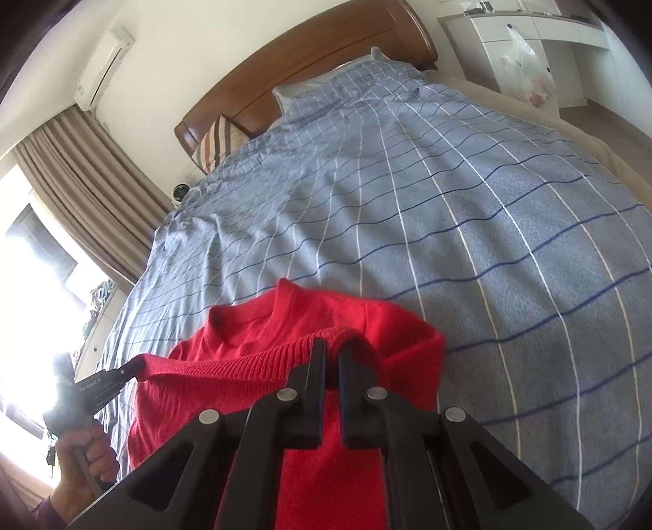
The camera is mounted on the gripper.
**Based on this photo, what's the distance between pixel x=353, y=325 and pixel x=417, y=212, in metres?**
0.134

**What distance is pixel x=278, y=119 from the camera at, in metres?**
1.211

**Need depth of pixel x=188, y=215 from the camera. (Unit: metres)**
0.990

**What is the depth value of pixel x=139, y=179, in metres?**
1.756

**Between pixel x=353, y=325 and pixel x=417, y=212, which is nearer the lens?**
pixel x=353, y=325

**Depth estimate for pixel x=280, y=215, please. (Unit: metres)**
0.406

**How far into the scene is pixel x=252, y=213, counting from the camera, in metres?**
0.529

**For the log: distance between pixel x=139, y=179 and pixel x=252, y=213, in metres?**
2.215

